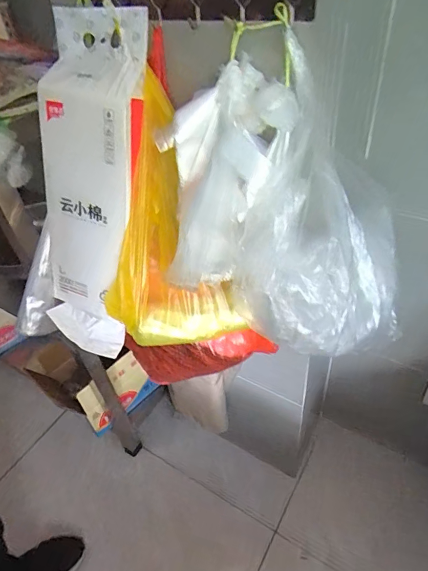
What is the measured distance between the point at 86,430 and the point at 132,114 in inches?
46.70

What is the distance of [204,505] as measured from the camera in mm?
1202

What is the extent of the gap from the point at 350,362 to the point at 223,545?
64.1cm

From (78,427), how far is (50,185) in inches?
41.12

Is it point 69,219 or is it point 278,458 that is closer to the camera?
point 69,219

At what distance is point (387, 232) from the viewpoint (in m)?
0.588

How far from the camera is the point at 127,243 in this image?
0.593m

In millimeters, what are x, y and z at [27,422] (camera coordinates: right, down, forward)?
(-654, 483, 1392)

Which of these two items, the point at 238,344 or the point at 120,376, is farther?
the point at 120,376

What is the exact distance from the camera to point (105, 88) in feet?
1.735

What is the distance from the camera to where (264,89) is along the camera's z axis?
448 mm

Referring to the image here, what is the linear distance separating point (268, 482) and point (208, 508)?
19.8 cm

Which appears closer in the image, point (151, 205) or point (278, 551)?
point (151, 205)

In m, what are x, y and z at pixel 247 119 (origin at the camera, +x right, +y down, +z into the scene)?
(0.041, -0.203, 0.479)

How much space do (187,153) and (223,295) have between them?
0.219 metres

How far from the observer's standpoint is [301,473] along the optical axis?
1201 millimetres

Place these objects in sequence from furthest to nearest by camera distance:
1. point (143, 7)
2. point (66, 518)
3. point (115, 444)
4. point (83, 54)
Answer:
point (115, 444)
point (66, 518)
point (83, 54)
point (143, 7)

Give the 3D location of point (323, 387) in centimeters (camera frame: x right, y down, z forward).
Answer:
(33.4, 31.2, 119.1)

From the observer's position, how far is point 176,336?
60.2cm

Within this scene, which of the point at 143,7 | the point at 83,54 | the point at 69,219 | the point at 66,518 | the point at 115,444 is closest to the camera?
the point at 143,7

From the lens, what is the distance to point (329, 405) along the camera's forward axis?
1223 mm

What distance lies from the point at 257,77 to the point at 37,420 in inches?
53.84

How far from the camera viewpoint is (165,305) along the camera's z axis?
0.609 metres
